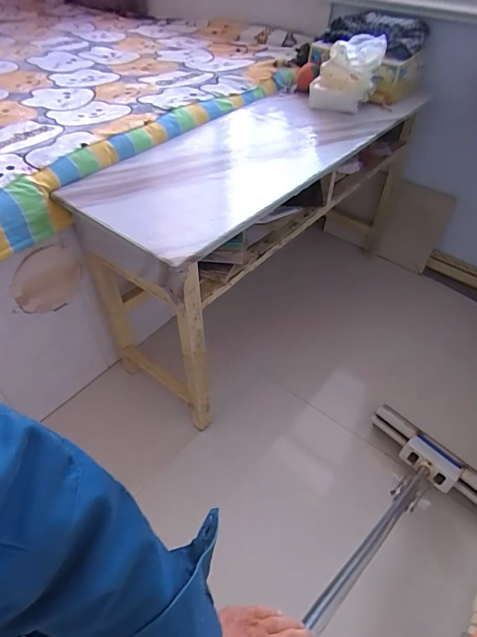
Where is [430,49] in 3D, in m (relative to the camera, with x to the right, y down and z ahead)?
(0.608, -0.853, 1.306)

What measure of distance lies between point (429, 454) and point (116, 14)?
2.301 metres

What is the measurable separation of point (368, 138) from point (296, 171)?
27.1 centimetres

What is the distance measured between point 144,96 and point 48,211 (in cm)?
56.1

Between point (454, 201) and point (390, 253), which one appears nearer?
point (454, 201)

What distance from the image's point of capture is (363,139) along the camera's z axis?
110.8 centimetres

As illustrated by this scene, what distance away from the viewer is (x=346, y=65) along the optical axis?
3.929 ft

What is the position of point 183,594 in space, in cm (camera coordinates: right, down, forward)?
(-4.2, 21.0, 31.4)

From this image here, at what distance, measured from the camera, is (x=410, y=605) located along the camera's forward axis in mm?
951

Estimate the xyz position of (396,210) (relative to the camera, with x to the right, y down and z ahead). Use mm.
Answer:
(630, -429, 1644)

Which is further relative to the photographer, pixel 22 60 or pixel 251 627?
pixel 22 60

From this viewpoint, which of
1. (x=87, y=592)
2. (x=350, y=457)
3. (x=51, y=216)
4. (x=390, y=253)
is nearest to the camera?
(x=87, y=592)

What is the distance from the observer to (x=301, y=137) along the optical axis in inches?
44.66

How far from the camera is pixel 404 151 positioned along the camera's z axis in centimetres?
148.4

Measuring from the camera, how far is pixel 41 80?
1280mm

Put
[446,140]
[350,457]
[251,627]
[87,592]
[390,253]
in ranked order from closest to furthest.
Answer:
[87,592] < [251,627] < [446,140] < [390,253] < [350,457]

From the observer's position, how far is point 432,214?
5.184 feet

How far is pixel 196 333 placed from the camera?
91.3cm

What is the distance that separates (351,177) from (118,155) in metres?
0.710

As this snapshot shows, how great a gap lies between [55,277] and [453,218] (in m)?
1.394

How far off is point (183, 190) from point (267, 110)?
1.899ft

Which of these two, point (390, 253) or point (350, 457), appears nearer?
point (390, 253)

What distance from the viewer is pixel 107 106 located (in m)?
1.138
